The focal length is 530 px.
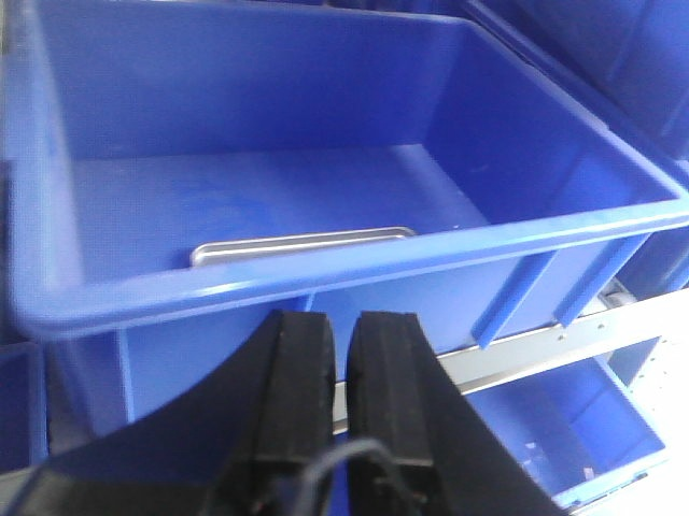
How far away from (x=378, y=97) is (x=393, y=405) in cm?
58.2

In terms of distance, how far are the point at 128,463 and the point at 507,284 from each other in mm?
390

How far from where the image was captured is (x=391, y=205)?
23.67 inches

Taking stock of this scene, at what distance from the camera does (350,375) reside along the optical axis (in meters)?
0.101

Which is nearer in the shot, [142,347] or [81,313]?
[81,313]

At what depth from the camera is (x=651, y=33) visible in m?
0.523

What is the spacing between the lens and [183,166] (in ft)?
1.857

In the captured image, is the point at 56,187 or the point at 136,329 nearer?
the point at 136,329

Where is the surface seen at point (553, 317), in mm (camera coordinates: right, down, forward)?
(214, 81, 516)

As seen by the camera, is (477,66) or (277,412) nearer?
(277,412)

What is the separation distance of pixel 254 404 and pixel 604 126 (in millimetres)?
504

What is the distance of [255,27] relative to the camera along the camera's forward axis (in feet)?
1.691

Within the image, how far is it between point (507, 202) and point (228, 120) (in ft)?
1.035

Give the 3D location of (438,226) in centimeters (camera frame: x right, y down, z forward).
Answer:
(11.9, -0.8, 59.3)

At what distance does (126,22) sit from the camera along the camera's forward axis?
465mm

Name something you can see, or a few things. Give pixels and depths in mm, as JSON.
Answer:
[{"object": "silver tray", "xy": [301, 243], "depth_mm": 517}]

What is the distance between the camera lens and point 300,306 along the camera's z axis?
291 millimetres

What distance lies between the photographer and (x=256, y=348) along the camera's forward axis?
97 millimetres
